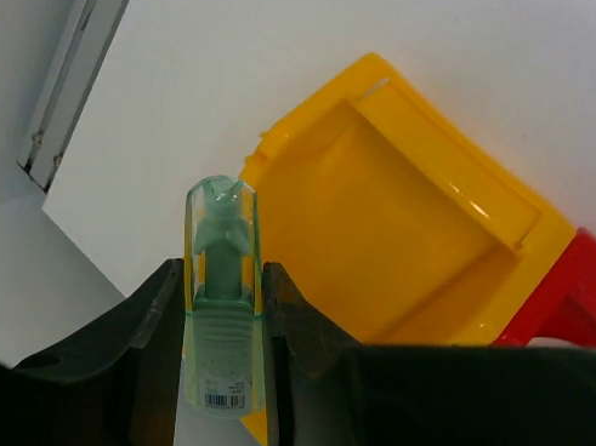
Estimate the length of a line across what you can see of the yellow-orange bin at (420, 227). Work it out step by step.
Physical size ≈ 12.1 cm
Opposite edges: (278, 121), (509, 321)
Apparent size = √((509 − 278)² + (321 − 121)²) = 306 px
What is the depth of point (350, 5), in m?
0.245
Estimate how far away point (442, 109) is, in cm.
23.7
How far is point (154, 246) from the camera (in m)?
0.364
